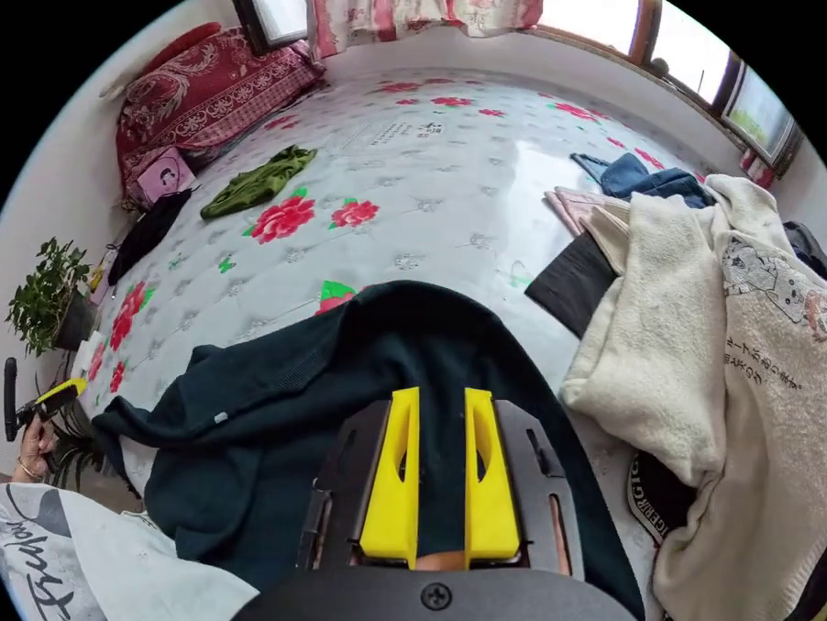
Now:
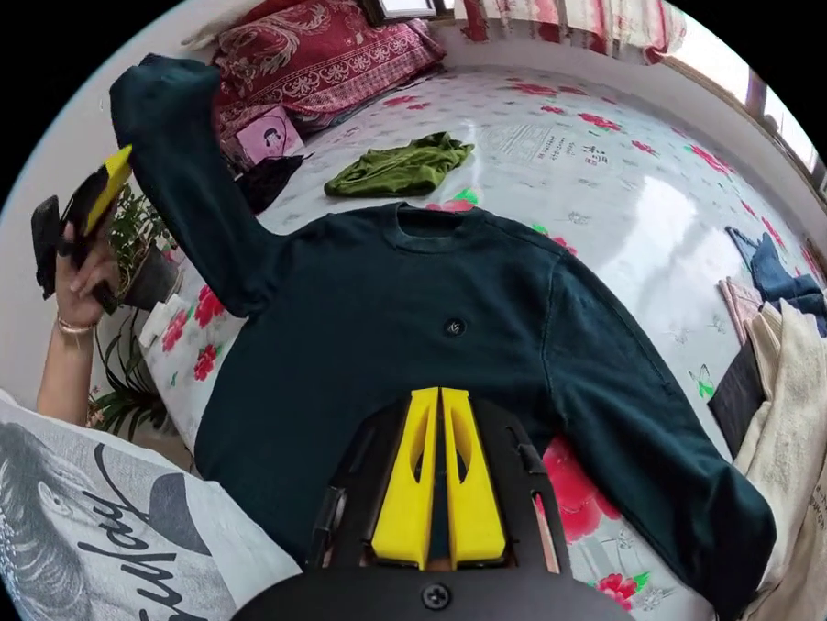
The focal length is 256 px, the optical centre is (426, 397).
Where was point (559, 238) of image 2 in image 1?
[367, 204]
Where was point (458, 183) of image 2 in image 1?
[296, 184]
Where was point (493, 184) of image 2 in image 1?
[324, 177]
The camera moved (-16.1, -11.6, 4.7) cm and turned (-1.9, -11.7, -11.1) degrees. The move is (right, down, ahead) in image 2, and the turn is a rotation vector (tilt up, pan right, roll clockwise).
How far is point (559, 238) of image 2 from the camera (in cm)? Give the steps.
Same point in image 1: (367, 204)
Lens distortion: too large to triangulate
Depth ~ 31.4 cm
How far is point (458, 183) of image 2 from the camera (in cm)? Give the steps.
Same point in image 1: (296, 184)
Lens distortion: too large to triangulate
Depth ~ 38.2 cm
